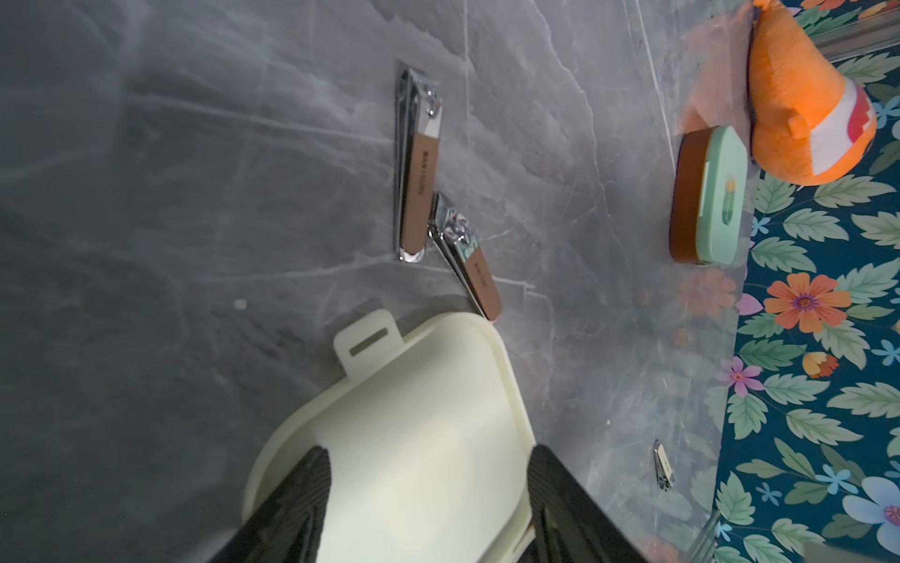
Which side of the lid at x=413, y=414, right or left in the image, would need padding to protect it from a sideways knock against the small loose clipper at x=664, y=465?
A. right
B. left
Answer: A.
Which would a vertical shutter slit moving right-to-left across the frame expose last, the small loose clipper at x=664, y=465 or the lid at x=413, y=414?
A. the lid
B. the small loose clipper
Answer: A.
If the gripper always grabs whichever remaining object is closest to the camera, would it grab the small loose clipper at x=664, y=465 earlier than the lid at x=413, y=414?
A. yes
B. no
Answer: B.
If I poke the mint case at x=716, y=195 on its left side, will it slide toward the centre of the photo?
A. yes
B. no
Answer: B.
